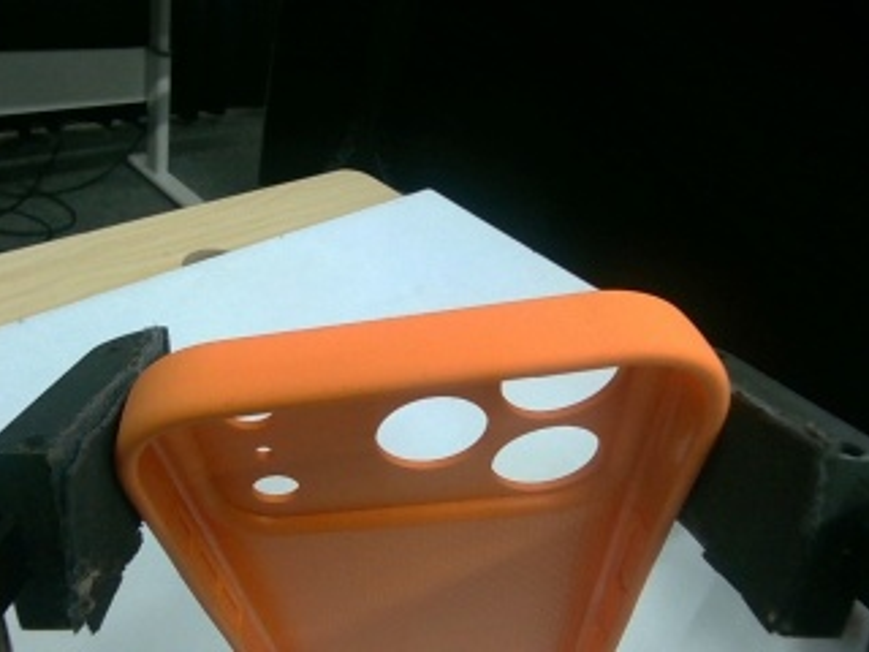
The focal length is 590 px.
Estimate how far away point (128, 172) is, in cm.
182.4
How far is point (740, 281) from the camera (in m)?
0.858
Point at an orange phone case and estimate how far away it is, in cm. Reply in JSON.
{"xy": [351, 547], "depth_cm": 9.6}
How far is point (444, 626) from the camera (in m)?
0.123
